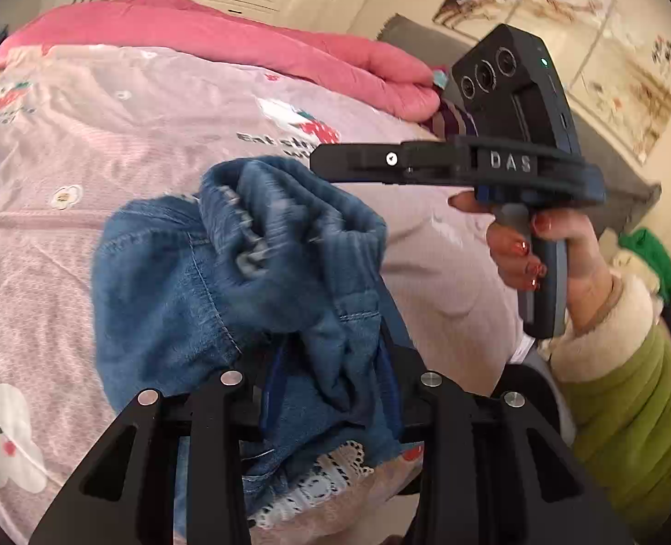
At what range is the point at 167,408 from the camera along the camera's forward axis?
2.65 inches

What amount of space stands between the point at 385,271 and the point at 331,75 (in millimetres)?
678

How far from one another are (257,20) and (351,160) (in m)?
2.794

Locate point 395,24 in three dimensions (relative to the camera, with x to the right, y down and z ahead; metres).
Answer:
(0.486, -1.924, 1.534)

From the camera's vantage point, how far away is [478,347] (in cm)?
26.9

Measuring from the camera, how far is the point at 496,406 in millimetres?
69

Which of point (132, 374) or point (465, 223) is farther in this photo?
point (465, 223)

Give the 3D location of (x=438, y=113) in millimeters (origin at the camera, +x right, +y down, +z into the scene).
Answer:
(470, -707, 1065)

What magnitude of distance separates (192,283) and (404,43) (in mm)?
2230

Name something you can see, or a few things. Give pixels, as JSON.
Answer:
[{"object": "pink strawberry-print bed cover", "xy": [79, 148]}]

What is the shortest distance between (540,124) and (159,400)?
0.201m

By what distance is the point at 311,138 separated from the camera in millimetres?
401

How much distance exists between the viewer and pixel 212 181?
0.413ft

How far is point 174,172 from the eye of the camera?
229 mm

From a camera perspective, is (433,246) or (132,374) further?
(433,246)

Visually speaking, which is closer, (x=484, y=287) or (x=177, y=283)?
(x=177, y=283)

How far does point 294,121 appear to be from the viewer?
1.354 feet

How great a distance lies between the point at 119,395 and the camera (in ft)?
0.298
